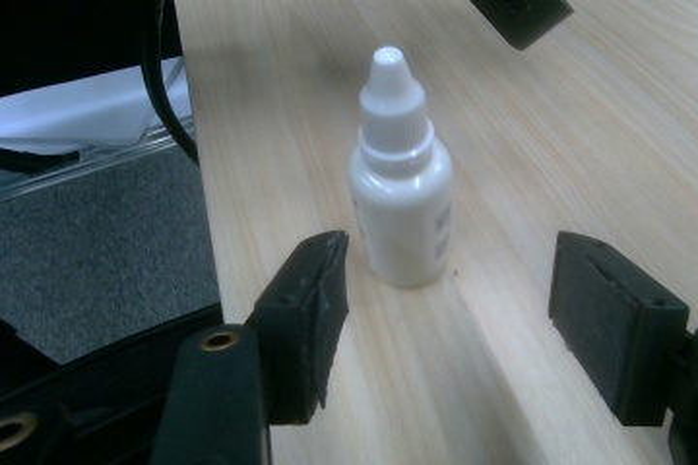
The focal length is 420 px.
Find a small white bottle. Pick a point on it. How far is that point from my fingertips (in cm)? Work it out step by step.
Where the fingertips would meet: pixel (443, 256), depth ≈ 11.2 cm
Small white bottle: pixel (400, 161), depth ≈ 10.9 cm
Forward = object depth − fingertip depth = 10.9 − 11.2 = -0.3 cm
Right of the fingertips ≈ -1.1 cm
Down from the fingertips ≈ -2.5 cm
Total distance = √(forward² + right² + down²) = √((-0.3)² + (-1.1)² + (-2.5)²) = 2.7 cm
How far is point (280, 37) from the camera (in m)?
0.25
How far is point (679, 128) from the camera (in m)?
0.19
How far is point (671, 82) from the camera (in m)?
0.21
